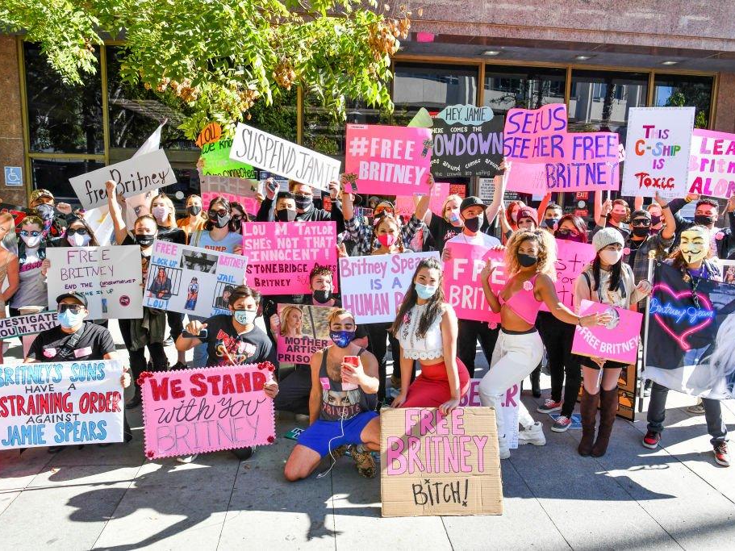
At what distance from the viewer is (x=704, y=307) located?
172 inches

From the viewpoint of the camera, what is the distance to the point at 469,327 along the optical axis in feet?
17.4

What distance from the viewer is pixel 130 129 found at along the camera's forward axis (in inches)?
452

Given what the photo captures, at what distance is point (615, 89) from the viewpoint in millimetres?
12445

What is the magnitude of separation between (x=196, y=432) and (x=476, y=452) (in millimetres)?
2081

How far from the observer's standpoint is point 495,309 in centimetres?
462

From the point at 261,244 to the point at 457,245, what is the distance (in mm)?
1842

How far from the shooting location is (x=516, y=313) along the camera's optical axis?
435cm

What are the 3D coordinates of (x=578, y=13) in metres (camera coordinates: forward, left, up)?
(10.24, -3.84, 4.77)

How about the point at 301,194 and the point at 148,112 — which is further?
the point at 148,112

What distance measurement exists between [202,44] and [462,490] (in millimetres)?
4713

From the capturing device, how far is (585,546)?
338cm

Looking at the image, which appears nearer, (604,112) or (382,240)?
(382,240)

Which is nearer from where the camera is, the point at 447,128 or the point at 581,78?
the point at 447,128

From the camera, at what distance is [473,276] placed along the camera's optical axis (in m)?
5.17

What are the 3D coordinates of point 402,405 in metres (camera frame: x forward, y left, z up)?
(4.16, -0.26, -0.95)

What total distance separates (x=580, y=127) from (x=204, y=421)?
35.8ft

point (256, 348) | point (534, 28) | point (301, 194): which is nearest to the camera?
point (256, 348)

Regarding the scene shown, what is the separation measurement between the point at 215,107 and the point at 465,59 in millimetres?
6875

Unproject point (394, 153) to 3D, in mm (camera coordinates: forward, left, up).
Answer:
(6018, -283, 1289)

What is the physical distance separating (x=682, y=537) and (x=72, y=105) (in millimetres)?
12145

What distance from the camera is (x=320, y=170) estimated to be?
5.73 m

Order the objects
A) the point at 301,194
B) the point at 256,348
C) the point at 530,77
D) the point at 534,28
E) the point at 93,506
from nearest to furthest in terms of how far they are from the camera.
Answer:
the point at 93,506 → the point at 256,348 → the point at 301,194 → the point at 534,28 → the point at 530,77
